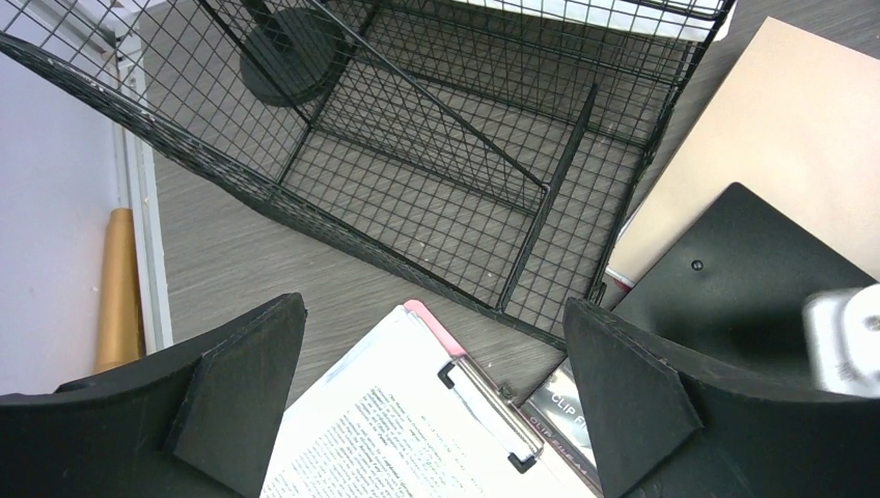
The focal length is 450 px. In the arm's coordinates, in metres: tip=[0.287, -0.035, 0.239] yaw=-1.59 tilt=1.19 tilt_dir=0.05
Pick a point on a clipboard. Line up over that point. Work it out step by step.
Clipboard: pixel (404, 436)
Spot straight below the gripper: (481, 356)
Error right in the image ≈ -0.062 m
Error up in the image ≈ -0.060 m
Image right, in the arm's axes = (cos(yaw), sin(yaw)) = (cos(-1.59), sin(-1.59)) = (-0.019, -1.000)
Image up, in the arm's axes = (-sin(yaw), cos(yaw)) = (1.000, -0.019)
Move = error right · image right + error up · image up = -0.062 · (-0.019, -1.000) + (-0.060) · (1.000, -0.019) = (-0.059, 0.063) m
Target = tip + move = (0.287, -0.035) + (-0.059, 0.063) = (0.228, 0.028) m
Distance to move = √((-0.059)² + 0.063²) = 0.086 m
Lined up before the move (within 0.02 m)? 0.086 ≥ 0.02, so no
